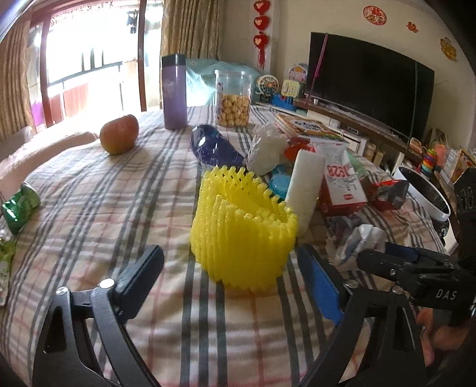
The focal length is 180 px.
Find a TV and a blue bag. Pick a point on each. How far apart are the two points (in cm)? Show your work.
TV: at (369, 89), depth ≈ 100.9 cm
Blue bag: at (214, 147), depth ≈ 22.4 cm
Offset in the image plane ≈ 146.8 cm
Depth offset = 100.9 - 22.4 = 78.5 cm
Total distance = √(offset in the image plane² + depth offset²) = √(146.8² + 78.5²) = 166.5 cm
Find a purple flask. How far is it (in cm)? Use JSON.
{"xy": [175, 92], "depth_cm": 37.9}
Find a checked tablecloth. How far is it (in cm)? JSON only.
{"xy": [89, 208], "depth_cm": 18.9}
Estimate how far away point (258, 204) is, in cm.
12.4
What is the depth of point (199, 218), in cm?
13.2
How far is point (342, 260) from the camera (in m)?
0.138
